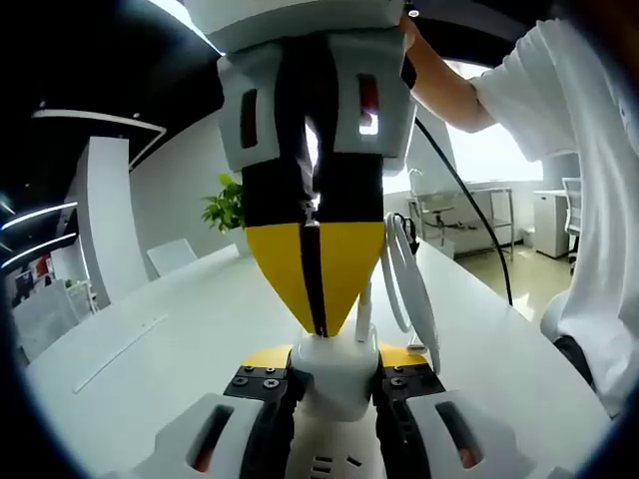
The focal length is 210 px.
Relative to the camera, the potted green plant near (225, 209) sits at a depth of 0.8 m.
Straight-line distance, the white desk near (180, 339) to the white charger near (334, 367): 0.3 m.
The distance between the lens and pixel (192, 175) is 2.2 m.
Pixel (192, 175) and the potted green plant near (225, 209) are 2.2 m apart.
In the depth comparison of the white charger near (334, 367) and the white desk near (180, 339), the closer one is the white charger.
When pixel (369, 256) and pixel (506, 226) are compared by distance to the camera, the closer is pixel (369, 256).
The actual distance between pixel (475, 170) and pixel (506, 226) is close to 0.7 m.
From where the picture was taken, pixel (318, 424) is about 0.1 m away.
